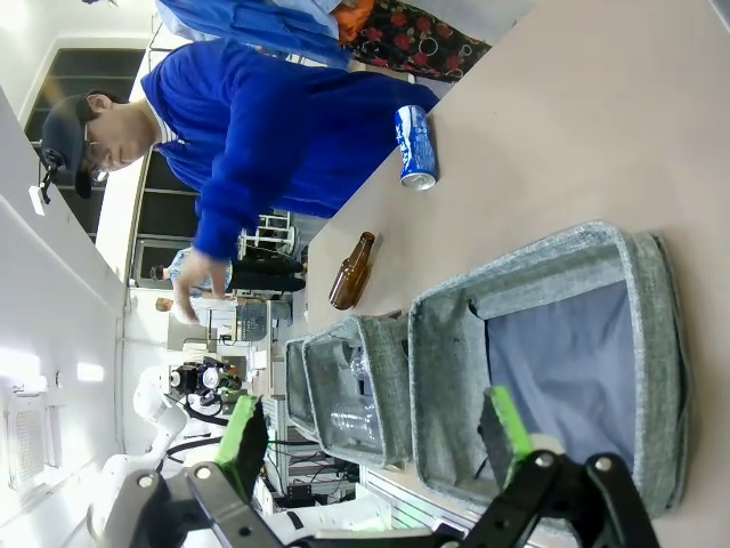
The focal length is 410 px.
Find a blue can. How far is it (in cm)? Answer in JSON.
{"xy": [412, 122], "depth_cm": 58.7}
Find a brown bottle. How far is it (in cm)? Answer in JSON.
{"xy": [350, 279], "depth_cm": 81.6}
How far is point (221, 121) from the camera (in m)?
0.733
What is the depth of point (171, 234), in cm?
518.1
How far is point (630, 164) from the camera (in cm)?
29.1
